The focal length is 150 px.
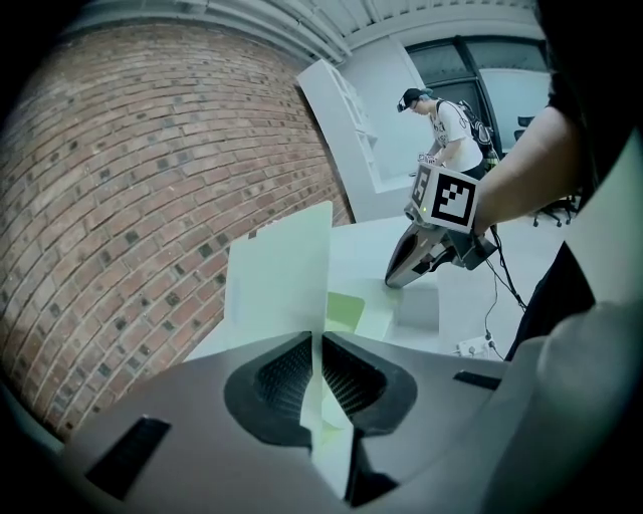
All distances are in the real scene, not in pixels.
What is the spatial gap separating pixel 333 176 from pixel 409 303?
3.981 feet

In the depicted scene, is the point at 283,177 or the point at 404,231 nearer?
the point at 404,231

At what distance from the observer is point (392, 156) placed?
168.9 centimetres

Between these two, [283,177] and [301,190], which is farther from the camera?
[301,190]

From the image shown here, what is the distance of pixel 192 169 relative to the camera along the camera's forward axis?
0.412 metres

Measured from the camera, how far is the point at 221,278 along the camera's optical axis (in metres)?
0.506

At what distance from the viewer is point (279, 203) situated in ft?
2.436

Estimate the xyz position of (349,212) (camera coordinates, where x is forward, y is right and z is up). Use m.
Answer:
(1.384, 0.295, 0.427)

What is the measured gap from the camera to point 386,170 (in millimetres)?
1824

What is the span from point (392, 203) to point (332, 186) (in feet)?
1.642

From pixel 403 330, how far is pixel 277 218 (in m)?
0.693

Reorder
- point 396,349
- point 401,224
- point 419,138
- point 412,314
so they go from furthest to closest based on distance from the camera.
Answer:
point 419,138, point 401,224, point 412,314, point 396,349

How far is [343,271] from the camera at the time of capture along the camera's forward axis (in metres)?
0.452

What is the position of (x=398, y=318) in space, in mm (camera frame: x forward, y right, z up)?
(253, 150, -115)

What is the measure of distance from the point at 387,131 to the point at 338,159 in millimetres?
1233

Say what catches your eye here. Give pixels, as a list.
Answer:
- thin sheet (281, 276)

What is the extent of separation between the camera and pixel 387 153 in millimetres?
1692

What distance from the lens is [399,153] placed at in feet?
5.371
